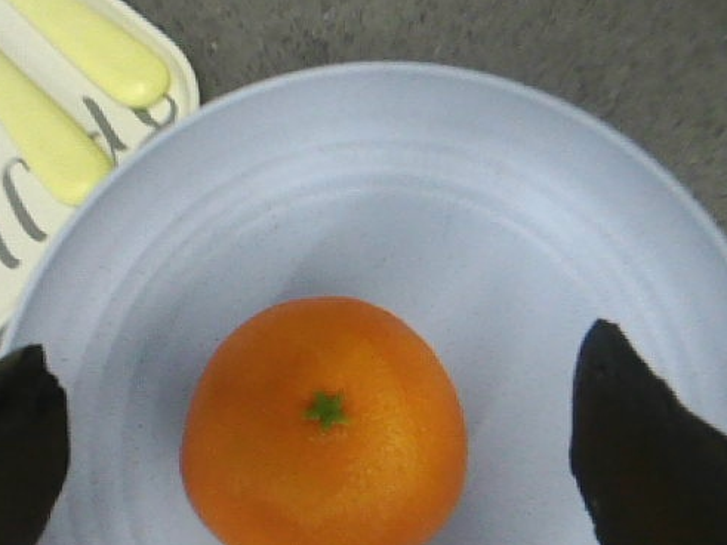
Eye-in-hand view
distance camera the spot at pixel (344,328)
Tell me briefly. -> From where the picture was taken, the spot at pixel (344,328) is about 17.9 centimetres away.
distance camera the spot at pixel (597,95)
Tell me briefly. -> From where the picture was taken, the spot at pixel (597,95) is about 27.0 centimetres away.
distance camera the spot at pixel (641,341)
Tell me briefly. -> From where the picture was taken, the spot at pixel (641,341) is about 23.3 centimetres away.
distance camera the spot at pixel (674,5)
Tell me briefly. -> From where the picture was taken, the spot at pixel (674,5) is about 28.3 centimetres away.
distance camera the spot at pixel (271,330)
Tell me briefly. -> From where the picture was taken, the spot at pixel (271,330) is about 18.1 centimetres away.
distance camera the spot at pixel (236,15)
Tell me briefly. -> From where the picture was taken, the spot at pixel (236,15) is about 27.3 centimetres away.
